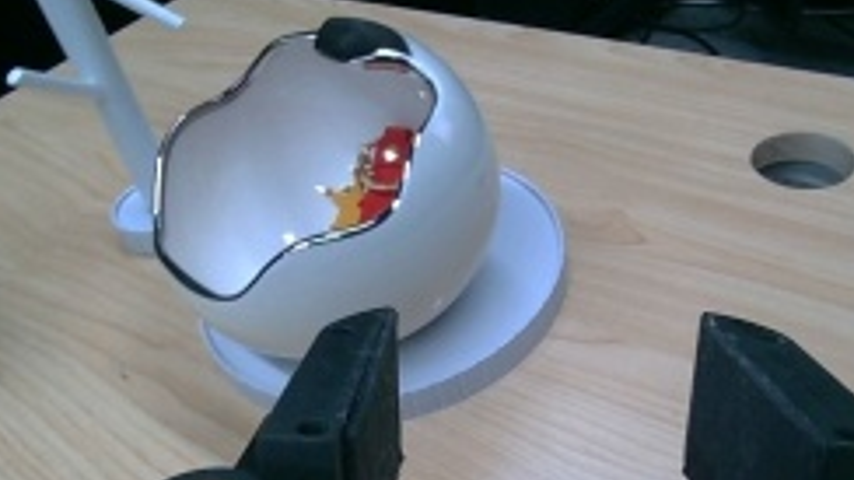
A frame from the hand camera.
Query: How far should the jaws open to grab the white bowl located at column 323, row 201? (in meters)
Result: 0.120 meters
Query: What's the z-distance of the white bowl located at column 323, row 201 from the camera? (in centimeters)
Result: 34.8 centimeters
